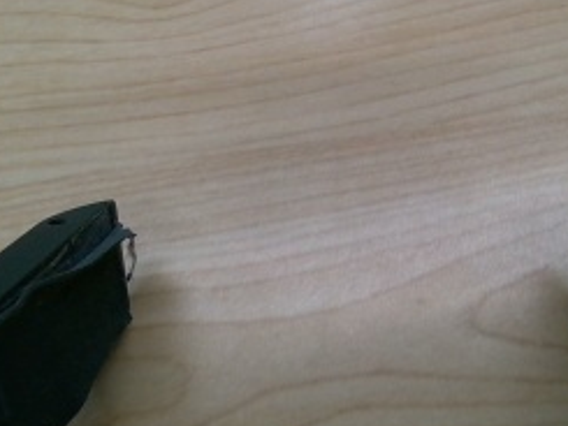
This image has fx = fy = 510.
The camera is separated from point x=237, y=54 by 14.2 centimetres.
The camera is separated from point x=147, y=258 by 12.3 centimetres.
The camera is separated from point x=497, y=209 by 12.0 centimetres.
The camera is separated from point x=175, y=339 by 11.4 centimetres.
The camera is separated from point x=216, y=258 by 12.1 centimetres.
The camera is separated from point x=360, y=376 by 10.8 centimetres.
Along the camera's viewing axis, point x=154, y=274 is 12.1 centimetres out.
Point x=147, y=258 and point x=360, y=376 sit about 5.7 centimetres from each other.
